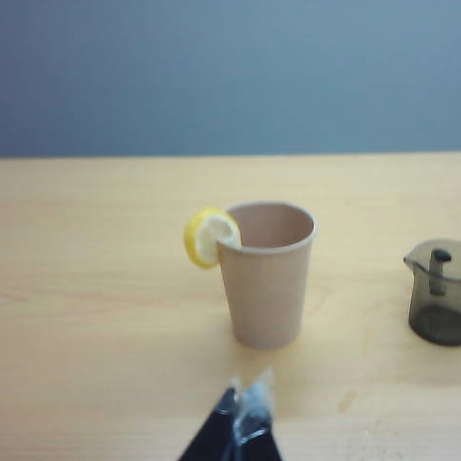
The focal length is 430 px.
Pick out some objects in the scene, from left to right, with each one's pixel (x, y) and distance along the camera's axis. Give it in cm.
1. lemon slice: [210, 225]; 28.2 cm
2. beige cup: [264, 279]; 28.2 cm

